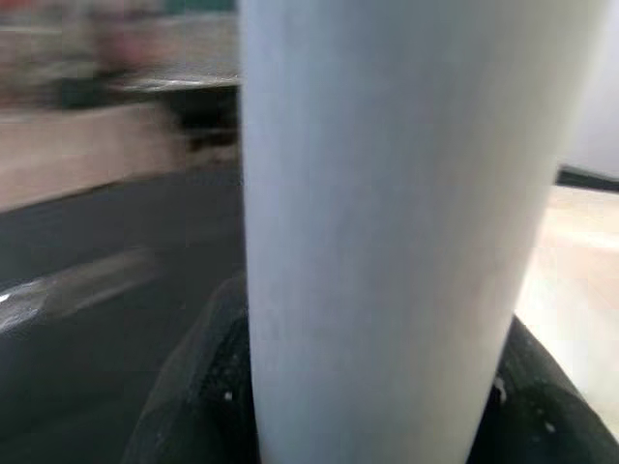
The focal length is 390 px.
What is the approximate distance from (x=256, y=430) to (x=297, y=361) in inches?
0.72

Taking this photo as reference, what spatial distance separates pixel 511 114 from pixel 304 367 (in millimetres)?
42

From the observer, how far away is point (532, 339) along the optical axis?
2.63 inches

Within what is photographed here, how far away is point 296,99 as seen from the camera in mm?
48

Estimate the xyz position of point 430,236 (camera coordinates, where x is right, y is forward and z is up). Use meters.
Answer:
(0.016, 0.051, -0.001)

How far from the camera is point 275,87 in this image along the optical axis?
0.049m

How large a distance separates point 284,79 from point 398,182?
0.019 m

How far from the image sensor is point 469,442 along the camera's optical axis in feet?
0.203

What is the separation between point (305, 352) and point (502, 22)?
4.6cm

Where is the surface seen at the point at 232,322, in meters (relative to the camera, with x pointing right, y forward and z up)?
(-0.013, 0.065, -0.016)

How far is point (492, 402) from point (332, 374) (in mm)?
27

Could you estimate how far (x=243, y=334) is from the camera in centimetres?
6.3

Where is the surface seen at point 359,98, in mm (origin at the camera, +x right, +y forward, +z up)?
(6, 46, 15)

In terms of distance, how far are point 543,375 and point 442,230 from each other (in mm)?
30

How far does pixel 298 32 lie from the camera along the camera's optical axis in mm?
45

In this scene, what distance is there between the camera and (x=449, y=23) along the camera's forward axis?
0.138 ft

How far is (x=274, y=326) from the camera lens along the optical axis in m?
0.054

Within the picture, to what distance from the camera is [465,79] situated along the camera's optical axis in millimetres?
44
